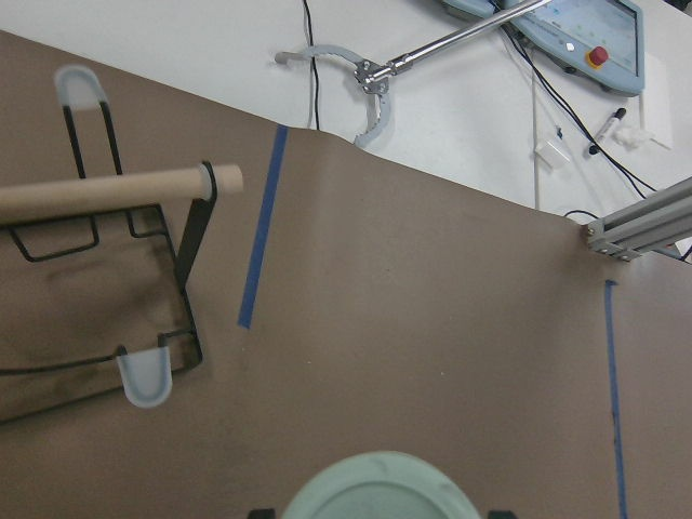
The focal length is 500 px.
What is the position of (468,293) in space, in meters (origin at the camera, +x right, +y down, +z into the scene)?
(0.120, 0.031, 0.493)

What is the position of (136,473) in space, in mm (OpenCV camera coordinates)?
(-140, 141, 335)

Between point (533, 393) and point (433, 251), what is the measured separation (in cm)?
16.8

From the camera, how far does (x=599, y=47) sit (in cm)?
83.3

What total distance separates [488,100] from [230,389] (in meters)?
0.590

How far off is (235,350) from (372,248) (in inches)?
6.19

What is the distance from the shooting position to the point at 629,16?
926 millimetres

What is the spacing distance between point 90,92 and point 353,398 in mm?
289

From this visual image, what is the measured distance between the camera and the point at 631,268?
60.1 cm

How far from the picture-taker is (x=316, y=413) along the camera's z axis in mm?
397

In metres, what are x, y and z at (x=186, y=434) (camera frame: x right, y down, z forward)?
(-0.113, 0.121, 0.355)

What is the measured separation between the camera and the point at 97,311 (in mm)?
353

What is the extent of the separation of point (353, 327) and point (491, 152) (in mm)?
414

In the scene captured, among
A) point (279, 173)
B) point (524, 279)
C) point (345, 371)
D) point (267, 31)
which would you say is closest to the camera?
point (345, 371)

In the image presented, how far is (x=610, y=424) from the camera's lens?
514 millimetres

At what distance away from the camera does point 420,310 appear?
464 mm

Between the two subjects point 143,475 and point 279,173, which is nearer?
point 143,475

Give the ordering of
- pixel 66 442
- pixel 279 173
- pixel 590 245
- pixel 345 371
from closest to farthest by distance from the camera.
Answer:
1. pixel 66 442
2. pixel 345 371
3. pixel 279 173
4. pixel 590 245

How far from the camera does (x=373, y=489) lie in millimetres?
167

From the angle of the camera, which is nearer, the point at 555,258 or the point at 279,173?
the point at 279,173

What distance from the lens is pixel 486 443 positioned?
44.9cm

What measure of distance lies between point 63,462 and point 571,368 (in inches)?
17.96

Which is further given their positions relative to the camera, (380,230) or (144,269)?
(380,230)
